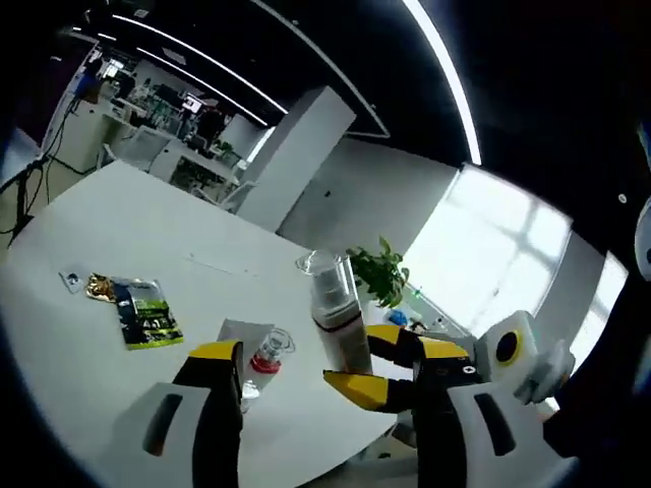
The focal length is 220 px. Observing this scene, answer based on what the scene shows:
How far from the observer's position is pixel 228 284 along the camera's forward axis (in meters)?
0.547

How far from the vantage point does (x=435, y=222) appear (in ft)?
8.161

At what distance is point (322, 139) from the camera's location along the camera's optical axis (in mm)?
2925

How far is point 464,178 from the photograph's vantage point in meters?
2.373

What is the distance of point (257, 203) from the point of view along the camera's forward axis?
2.902 metres

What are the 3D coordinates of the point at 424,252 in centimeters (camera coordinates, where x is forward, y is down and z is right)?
(246.5, 10.5, 117.0)

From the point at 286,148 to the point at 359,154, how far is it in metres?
1.476

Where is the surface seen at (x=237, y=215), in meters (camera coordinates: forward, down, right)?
(2.817, -0.409, -1.292)

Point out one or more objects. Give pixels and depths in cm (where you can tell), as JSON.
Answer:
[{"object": "small bottle", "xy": [250, 387], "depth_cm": 18.3}, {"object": "red-collared bottle", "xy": [268, 356], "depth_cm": 22.2}, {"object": "small packet", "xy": [70, 278]}, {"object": "potted plant", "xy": [382, 276], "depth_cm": 103.2}, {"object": "white tube", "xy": [348, 343], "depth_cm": 12.7}]

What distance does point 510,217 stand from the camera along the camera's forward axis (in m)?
1.849

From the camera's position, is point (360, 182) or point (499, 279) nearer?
point (499, 279)

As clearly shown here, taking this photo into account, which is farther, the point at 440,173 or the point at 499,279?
the point at 440,173

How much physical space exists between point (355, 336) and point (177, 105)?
18.977 feet

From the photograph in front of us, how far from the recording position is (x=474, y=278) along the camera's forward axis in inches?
77.84

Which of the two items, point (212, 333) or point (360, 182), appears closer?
point (212, 333)

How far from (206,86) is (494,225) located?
264.86 inches

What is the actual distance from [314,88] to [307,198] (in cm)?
202.6

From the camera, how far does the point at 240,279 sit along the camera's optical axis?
0.615m
